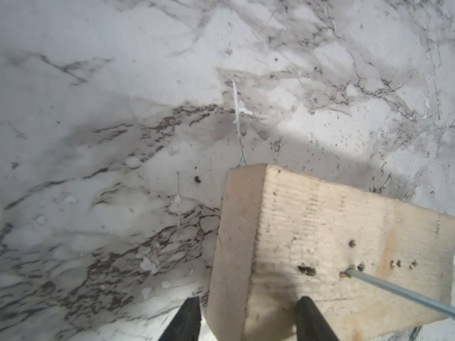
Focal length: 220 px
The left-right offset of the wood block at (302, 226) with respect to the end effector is 2.8 centimeters to the right.
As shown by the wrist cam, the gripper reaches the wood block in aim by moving up.
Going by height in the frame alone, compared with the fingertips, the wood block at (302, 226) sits higher.
